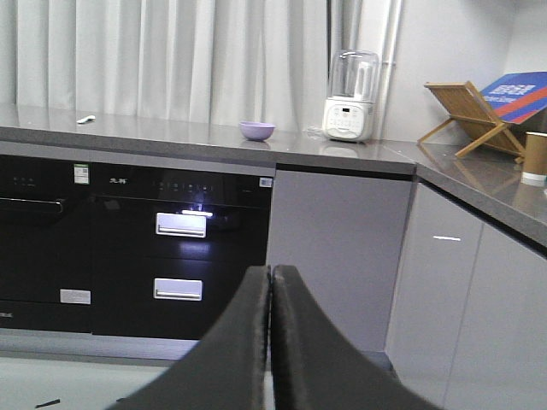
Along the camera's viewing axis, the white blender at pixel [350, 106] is 170.3 cm out.
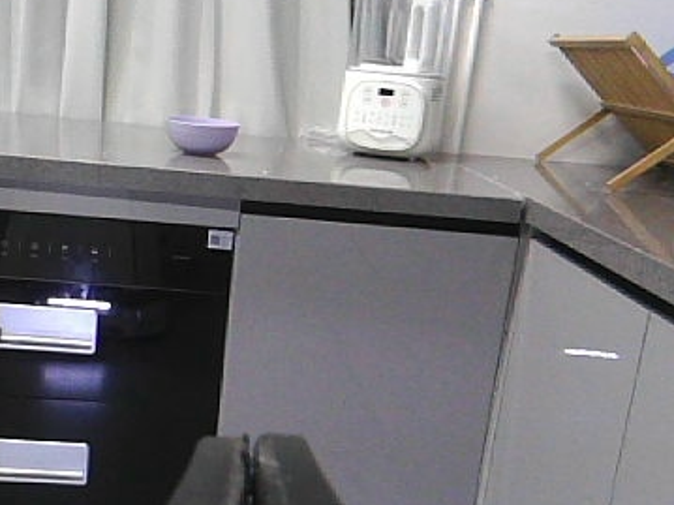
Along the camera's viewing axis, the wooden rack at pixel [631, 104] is 193.2 cm out.
